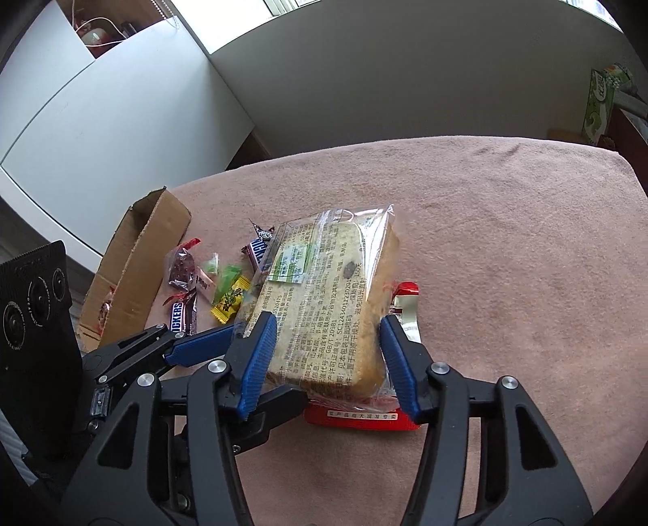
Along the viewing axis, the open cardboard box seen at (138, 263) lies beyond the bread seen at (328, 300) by 13.1 centimeters.
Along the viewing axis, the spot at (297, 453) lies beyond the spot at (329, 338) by 2.5 centimeters.
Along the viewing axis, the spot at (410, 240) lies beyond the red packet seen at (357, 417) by 5.9 centimeters.
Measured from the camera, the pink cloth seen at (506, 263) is 14.7 centimeters away.
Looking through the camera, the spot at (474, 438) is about 9.9 centimeters away.
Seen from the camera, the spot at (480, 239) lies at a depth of 16.4 centimeters.
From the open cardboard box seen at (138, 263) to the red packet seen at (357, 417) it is 29.8 centimeters.
